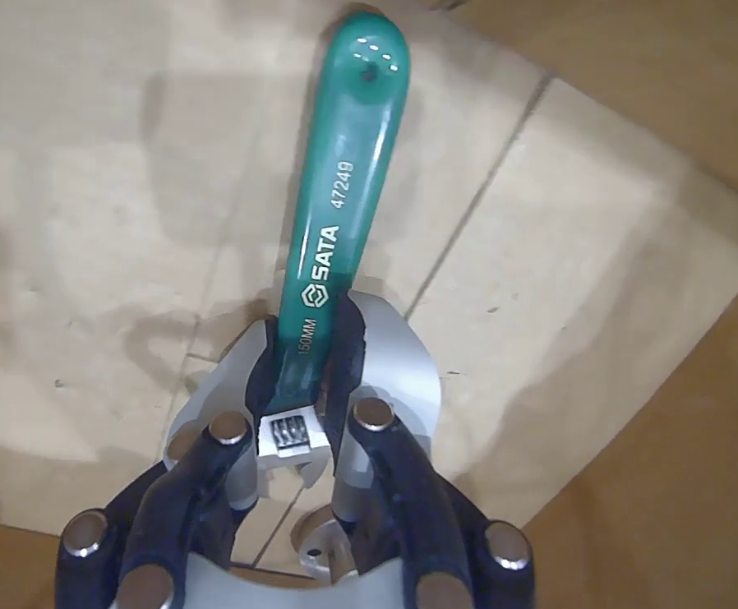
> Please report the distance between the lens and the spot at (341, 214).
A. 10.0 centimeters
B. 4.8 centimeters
A
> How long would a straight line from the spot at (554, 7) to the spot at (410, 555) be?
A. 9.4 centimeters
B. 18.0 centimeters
A
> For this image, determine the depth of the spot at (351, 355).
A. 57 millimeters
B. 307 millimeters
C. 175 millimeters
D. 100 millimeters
D
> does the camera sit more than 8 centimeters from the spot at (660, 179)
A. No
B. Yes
B
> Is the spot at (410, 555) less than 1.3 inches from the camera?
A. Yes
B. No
B
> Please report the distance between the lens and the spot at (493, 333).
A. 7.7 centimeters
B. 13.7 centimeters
B
